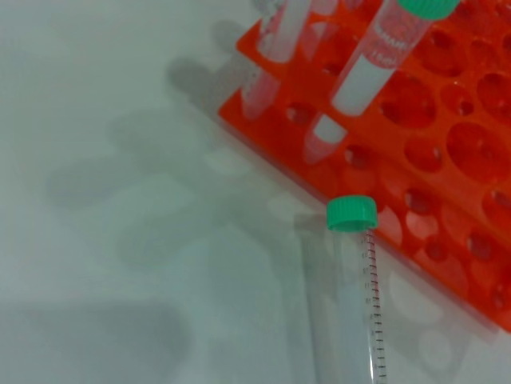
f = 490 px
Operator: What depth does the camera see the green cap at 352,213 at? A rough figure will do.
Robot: 20 centimetres
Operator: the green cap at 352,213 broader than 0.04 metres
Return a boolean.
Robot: False
